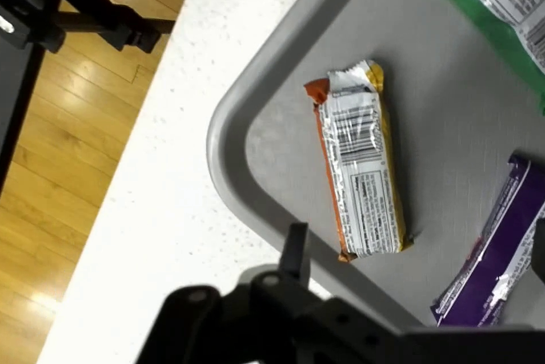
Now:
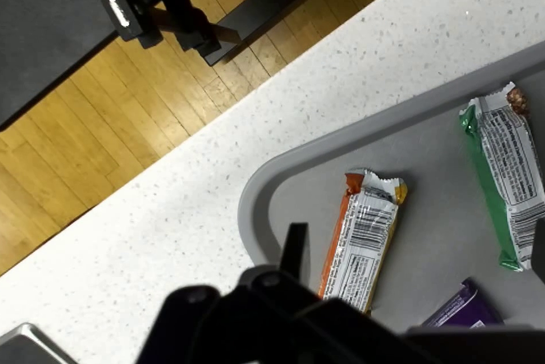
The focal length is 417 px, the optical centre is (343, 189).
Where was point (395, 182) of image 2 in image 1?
[363, 66]
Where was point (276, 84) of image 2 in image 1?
[188, 20]
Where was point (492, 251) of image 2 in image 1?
[526, 103]
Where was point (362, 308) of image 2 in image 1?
[395, 238]
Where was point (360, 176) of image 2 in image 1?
[323, 81]
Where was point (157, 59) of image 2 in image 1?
hidden
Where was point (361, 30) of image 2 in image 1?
out of view
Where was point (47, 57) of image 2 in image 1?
out of view
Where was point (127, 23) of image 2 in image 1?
[11, 28]
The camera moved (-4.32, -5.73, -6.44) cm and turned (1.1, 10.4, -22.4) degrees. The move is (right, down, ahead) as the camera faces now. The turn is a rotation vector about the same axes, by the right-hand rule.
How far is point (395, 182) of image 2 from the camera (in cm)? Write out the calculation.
Same point in image 1: (363, 66)
Lens distortion: small
Without the rotation = (363, 66) rotated by (-1.1, -10.4, 22.4) degrees = (333, 77)
Disparity in y = 77 - 182 = -105 px
Pixels from centre = 77 - 189 = -112 px
Depth = (focal length * move down - pixels from centre * move ahead) / disparity = (417 * (-5.73) - (-112) * (-6.44)) / (-105) = (-2389.41 - 721.28) / (-105) = -3110.69 / (-105) = 29.6 cm
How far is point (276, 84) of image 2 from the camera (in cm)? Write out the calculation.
Same point in image 1: (188, 20)
Lens distortion: small
Without the rotation = (188, 20) rotated by (-1.1, -10.4, 22.4) degrees = (182, -47)
Disparity in y = -47 - 84 = -131 px
Pixels from centre = -47 - 189 = -236 px
Depth = (focal length * move down - pixels from centre * move ahead) / disparity = (417 * (-5.73) - (-236) * (-6.44)) / (-131) = (-2389.41 - 1519.84) / (-131) = -3909.25 / (-131) = 29.8 cm
